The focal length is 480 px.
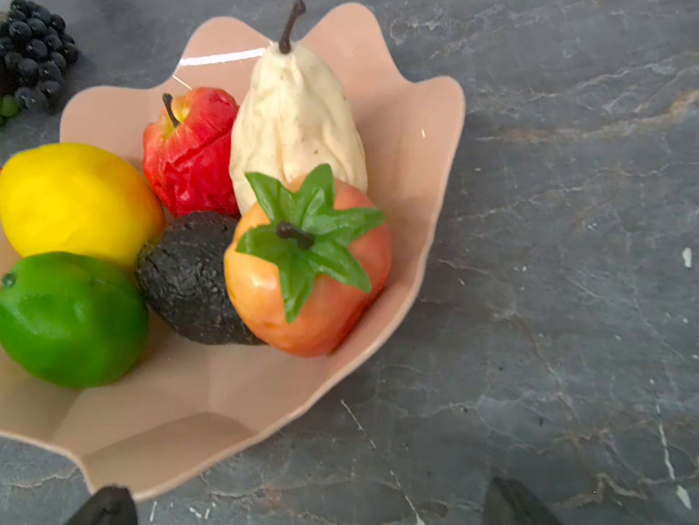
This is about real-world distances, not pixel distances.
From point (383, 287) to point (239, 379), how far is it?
8.0cm

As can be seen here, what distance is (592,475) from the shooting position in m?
0.183

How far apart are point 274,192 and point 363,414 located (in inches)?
4.21

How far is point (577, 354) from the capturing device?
20.5 centimetres

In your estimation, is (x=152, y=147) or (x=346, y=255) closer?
(x=346, y=255)

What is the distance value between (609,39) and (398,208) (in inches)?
7.31

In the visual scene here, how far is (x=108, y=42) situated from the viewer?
471 millimetres

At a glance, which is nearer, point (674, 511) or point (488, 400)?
point (674, 511)

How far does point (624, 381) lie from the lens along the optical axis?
0.643 feet

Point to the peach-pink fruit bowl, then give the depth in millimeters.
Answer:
[192,413], 198 millimeters

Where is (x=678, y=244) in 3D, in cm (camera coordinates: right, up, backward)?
(13.8, 0.8, -21.8)

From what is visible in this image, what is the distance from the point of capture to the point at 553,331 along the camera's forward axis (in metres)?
0.212

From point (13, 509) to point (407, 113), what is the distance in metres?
0.258

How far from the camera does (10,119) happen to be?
440mm

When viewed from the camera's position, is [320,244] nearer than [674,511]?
Yes

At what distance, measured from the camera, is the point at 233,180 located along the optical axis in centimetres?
20.9

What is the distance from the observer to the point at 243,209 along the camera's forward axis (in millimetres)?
204

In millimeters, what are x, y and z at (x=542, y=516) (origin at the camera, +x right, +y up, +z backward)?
(31, -39, -86)
